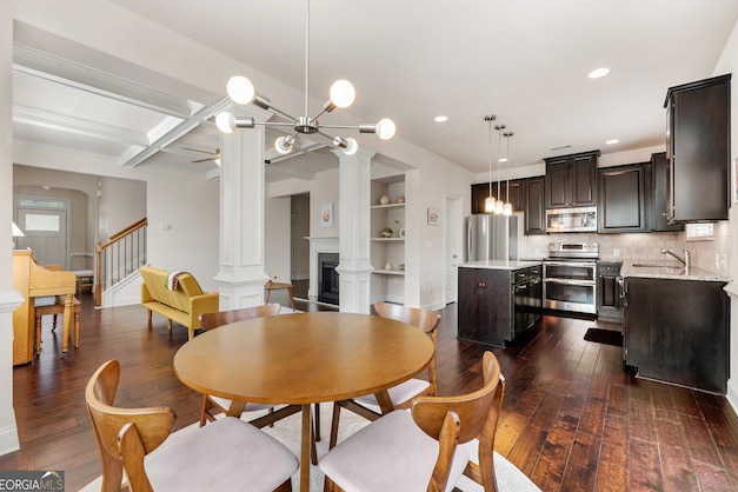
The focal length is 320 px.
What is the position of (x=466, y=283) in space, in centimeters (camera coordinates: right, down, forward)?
(119, 45, 398)

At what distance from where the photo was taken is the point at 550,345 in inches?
146

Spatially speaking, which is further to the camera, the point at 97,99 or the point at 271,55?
the point at 97,99

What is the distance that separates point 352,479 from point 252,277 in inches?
88.7

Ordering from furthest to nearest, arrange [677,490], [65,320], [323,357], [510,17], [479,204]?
[479,204] → [65,320] → [510,17] → [677,490] → [323,357]

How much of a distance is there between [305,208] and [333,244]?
11.9ft

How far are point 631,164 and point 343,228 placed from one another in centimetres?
462

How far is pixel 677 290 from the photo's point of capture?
270 cm

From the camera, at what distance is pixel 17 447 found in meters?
1.75

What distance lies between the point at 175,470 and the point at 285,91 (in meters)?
3.10

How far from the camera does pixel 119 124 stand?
4.52 metres

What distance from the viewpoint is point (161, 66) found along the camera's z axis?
7.66 feet

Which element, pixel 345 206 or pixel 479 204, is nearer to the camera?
pixel 345 206

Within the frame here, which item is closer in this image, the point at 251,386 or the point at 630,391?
the point at 251,386

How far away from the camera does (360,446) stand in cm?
114

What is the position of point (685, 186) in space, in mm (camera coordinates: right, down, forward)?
(2531, -475, 2625)

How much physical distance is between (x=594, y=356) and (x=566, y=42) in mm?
2929

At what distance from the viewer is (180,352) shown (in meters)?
1.31

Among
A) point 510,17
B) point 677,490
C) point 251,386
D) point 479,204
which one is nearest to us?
point 251,386

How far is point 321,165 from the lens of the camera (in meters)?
6.30

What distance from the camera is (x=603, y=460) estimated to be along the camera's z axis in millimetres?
1749

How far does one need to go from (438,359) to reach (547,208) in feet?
13.0

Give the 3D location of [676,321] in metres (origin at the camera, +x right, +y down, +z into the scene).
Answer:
(2.52, 0.62, 2.70)
